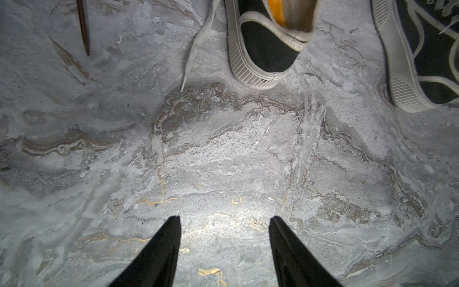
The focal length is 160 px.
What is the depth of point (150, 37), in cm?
19.0
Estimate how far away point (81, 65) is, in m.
0.171
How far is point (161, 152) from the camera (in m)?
0.193
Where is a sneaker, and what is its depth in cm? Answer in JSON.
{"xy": [271, 27], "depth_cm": 15.3}
